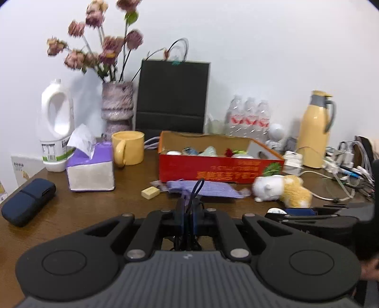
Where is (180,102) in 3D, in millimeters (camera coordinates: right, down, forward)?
(-30, -196, 598)

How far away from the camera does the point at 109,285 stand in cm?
3.9

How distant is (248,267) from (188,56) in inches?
29.18

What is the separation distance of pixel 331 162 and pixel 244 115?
1.494ft

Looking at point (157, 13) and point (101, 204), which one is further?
point (157, 13)

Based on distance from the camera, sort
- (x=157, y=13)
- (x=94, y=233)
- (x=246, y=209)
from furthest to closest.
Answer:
(x=157, y=13)
(x=246, y=209)
(x=94, y=233)

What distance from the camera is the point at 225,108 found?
0.719 m

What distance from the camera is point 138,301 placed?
3.6 cm

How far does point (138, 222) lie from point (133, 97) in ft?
2.139

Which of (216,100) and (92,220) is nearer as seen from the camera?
(92,220)

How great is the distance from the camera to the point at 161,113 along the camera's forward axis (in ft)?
1.994

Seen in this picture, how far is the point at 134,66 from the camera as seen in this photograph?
638mm

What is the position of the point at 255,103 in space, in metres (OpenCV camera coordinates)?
(0.284, -0.240, 0.699)

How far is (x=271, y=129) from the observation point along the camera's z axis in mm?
699

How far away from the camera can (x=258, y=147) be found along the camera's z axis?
0.567 m

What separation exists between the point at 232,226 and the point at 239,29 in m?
0.804

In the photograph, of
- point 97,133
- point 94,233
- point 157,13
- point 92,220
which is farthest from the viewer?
point 97,133

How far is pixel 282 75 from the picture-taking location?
665 mm

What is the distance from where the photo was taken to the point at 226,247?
63 mm

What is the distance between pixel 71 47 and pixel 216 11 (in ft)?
2.220

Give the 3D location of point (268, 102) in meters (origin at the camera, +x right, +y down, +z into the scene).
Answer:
(0.356, -0.252, 0.712)

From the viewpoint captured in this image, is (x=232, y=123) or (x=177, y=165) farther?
(x=232, y=123)

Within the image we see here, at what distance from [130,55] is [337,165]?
99.4 cm
